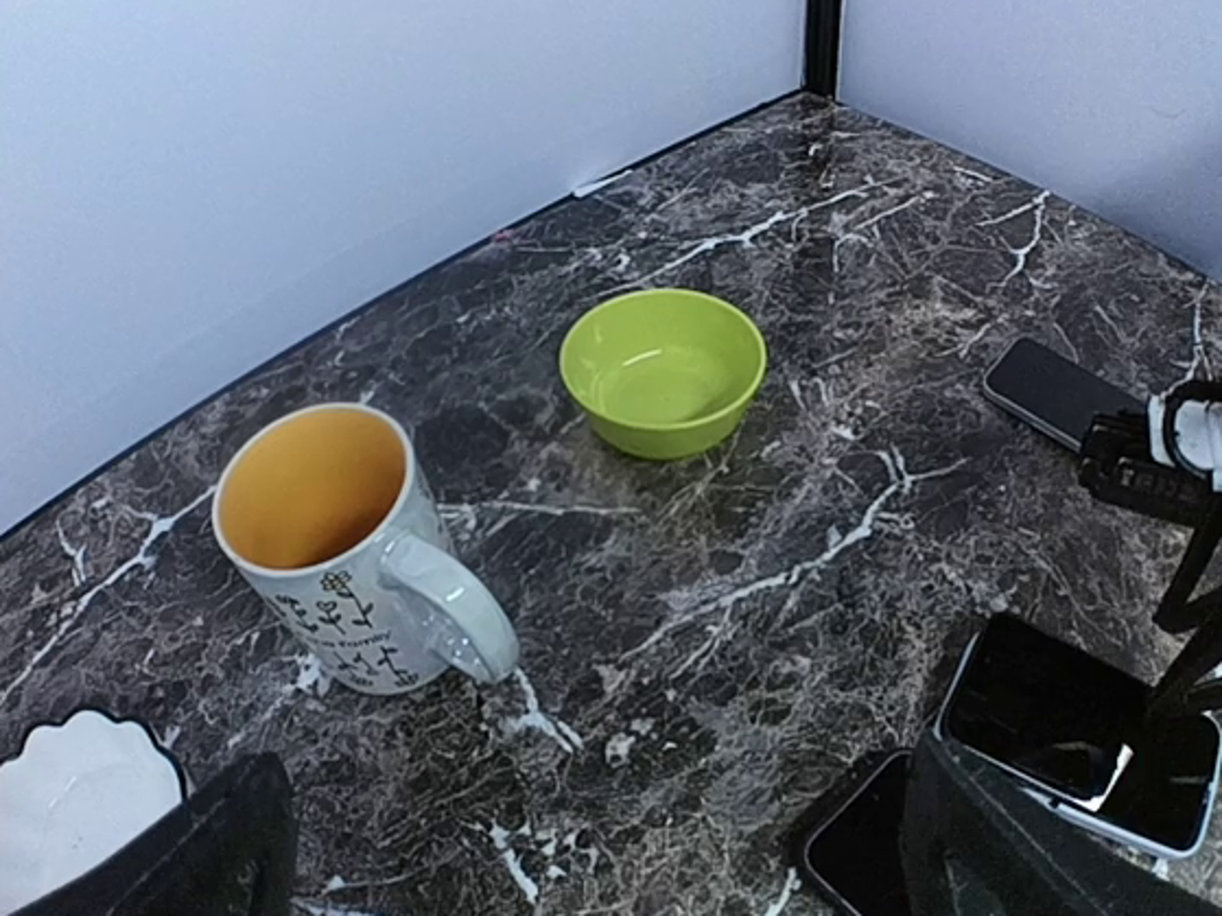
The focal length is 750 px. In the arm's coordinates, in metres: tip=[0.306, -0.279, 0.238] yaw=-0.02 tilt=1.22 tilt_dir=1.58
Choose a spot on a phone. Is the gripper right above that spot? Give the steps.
Phone: pixel (1083, 718)
Where the gripper would land: below the image
Offset right in the image ≈ 0.203 m
Offset up in the image ≈ 0.064 m
Image right, in the arm's axes = (cos(yaw), sin(yaw)) = (cos(-0.02), sin(-0.02)) = (1.000, -0.020)
Image up, in the arm's axes = (-sin(yaw), cos(yaw)) = (0.020, 1.000)
Move = offset right × image right + offset up × image up = 0.203 × (1.000, -0.020) + 0.064 × (0.020, 1.000) = (0.204, 0.060) m
New position = tip + move = (0.306, -0.279) + (0.204, 0.060) = (0.510, -0.219) m
Distance to move = √(0.204² + 0.060²) = 0.213 m
Lined up (within 0.02 m)? 0.213 ≥ 0.02, so no
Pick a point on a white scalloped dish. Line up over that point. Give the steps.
White scalloped dish: pixel (66, 812)
Where the gripper would land: below the image
Offset right in the image ≈ -0.294 m
Offset up in the image ≈ 0.027 m
Image right, in the arm's axes = (cos(yaw), sin(yaw)) = (cos(-0.02), sin(-0.02)) = (1.000, -0.020)
Image up, in the arm's axes = (-sin(yaw), cos(yaw)) = (0.020, 1.000)
Move = offset right × image right + offset up × image up = -0.294 × (1.000, -0.020) + 0.027 × (0.020, 1.000) = (-0.293, 0.033) m
New position = tip + move = (0.306, -0.279) + (-0.293, 0.033) = (0.013, -0.246) m
Distance to move = √((-0.293)² + 0.033²) = 0.295 m
Lined up already (within 0.02 m)? 0.295 ≥ 0.02, so no
